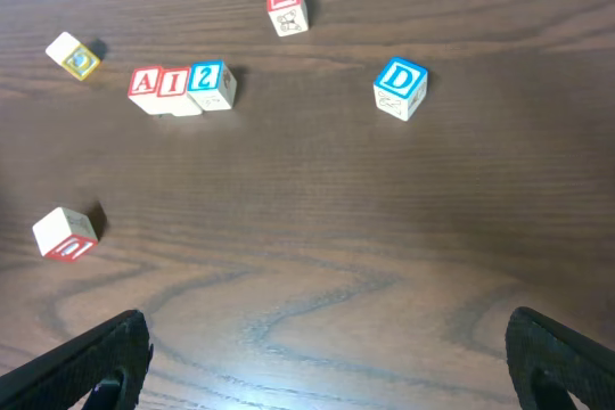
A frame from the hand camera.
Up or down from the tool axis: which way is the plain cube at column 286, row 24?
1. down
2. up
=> 2
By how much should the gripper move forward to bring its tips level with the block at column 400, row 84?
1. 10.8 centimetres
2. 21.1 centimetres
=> 2
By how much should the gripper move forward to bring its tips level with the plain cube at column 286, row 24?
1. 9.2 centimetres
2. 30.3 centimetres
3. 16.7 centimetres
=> 2
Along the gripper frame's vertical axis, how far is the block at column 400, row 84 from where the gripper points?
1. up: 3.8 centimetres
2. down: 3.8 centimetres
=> 1
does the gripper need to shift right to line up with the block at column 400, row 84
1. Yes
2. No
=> 1
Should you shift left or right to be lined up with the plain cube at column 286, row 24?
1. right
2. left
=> 2
